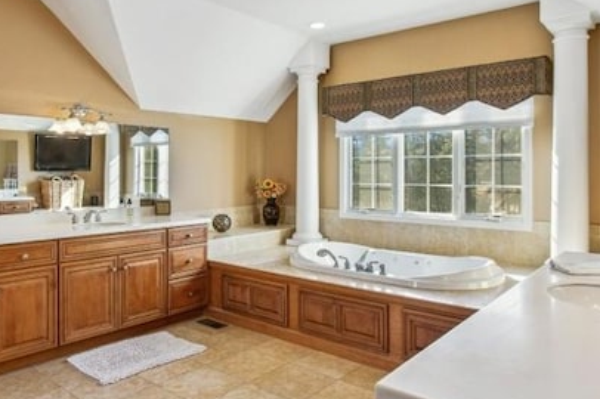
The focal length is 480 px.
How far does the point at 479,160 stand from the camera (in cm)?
426

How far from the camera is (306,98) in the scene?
487 cm

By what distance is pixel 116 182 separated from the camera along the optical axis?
4.18 meters

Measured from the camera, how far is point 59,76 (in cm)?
369

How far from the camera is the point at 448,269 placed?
13.3ft

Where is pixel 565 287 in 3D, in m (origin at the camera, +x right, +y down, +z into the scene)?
(1.07, 0.35, 2.03)

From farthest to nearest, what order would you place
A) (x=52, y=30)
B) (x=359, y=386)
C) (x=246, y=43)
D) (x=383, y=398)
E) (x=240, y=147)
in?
(x=240, y=147) > (x=246, y=43) > (x=52, y=30) > (x=359, y=386) > (x=383, y=398)

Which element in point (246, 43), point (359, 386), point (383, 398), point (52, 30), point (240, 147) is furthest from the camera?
point (240, 147)

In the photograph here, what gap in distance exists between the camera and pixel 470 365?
1.17 m

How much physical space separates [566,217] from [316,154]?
91.2 inches

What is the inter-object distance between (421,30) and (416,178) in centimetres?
136

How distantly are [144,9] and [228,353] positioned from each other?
2599 mm

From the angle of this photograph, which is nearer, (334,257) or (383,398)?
(383,398)

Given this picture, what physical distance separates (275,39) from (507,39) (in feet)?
6.52

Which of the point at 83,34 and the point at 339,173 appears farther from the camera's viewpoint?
the point at 339,173

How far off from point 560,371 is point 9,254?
10.1 feet

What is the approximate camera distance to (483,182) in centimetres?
425

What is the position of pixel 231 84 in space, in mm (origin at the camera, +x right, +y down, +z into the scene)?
(-690, -1143, 4696)

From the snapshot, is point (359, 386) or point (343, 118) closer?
point (359, 386)

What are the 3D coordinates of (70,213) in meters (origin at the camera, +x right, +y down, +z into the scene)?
(-1.89, 0.11, 3.84)

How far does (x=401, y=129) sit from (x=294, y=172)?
4.24ft

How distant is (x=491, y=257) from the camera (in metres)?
4.14

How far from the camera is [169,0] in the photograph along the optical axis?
11.4 feet
